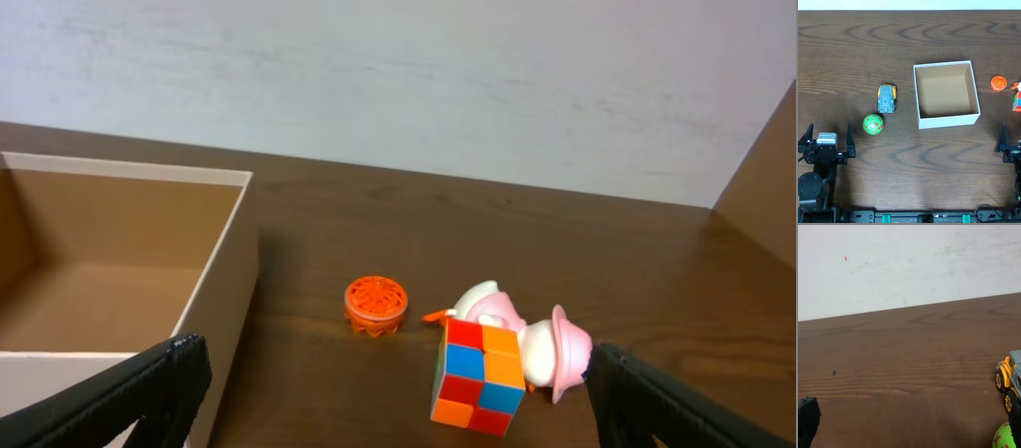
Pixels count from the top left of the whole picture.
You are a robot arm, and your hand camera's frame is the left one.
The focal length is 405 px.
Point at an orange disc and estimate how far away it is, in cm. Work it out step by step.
Position in the image: (378, 305)
Endpoints: (345, 305), (407, 305)
Apparent size = 407 - 345 = 62 px
Actual size ~ 5.0 cm
Depth = focal length * actual size / apparent size = 405 * 5.0 / 62 = 32.7 cm
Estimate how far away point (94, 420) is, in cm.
6.3
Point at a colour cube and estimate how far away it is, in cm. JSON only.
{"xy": [483, 373], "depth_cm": 24.6}
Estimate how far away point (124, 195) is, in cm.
31.7
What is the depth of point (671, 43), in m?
0.524
